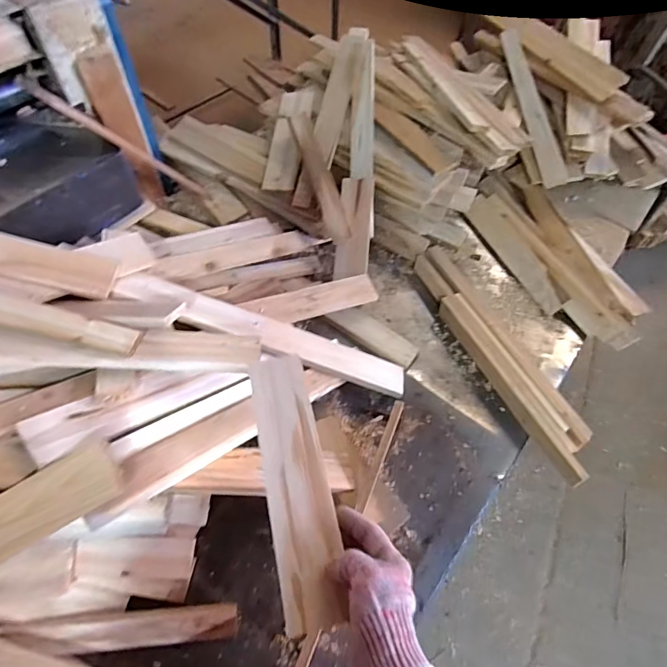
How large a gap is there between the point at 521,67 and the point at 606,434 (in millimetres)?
1141

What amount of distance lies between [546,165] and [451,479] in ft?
2.520

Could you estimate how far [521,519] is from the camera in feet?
4.310

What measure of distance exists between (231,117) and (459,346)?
6.087 ft

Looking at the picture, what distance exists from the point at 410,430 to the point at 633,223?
81.9 centimetres

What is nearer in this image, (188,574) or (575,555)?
(188,574)

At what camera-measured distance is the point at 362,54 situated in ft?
3.287

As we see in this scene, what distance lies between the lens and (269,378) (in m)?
0.545

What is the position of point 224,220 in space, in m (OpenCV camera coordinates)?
(-0.254, -0.263, 1.008)

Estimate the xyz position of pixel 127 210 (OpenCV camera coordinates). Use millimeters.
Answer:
(-406, -243, 855)

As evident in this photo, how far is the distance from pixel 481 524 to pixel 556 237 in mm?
849

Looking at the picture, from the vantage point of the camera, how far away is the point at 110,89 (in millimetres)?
851

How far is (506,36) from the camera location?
3.737ft

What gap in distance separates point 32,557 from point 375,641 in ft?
1.538

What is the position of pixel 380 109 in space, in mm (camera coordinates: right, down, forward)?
(108, -514, 997)

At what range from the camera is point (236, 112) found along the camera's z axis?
2135 millimetres

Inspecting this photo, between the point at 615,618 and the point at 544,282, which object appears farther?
the point at 615,618

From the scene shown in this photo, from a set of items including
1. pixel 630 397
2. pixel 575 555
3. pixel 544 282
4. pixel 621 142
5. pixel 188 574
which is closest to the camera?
pixel 188 574

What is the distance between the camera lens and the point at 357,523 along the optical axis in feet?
1.511

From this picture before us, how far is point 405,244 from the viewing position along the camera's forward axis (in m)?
1.020

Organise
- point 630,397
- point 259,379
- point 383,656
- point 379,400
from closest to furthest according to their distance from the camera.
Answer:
point 383,656
point 259,379
point 379,400
point 630,397

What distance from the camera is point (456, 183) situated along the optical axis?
1009 mm

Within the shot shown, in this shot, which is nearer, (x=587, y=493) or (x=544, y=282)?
(x=544, y=282)
